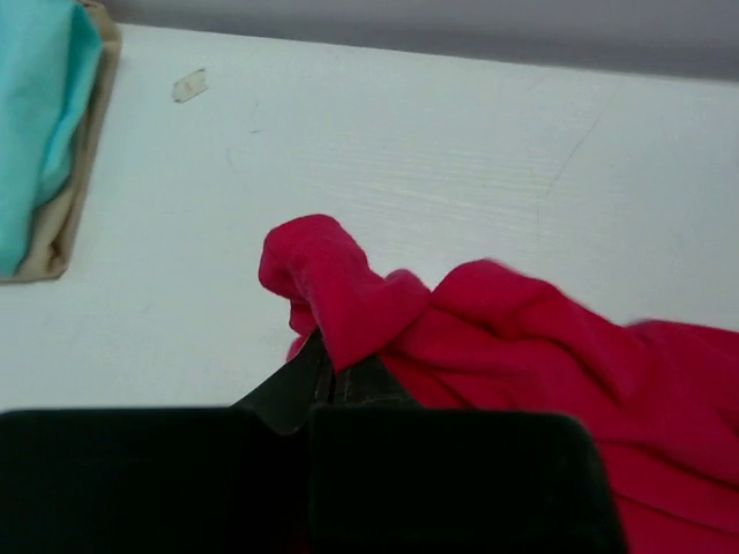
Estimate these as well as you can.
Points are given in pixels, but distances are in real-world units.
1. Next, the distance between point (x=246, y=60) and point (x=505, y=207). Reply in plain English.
Roughly 8.7 inches in a straight line.
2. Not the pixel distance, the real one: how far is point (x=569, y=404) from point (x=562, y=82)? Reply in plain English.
Somewhere around 8.8 inches.
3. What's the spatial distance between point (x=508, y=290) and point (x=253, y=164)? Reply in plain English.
Approximately 7.6 inches.
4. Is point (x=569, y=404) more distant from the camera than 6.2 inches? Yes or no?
Yes.
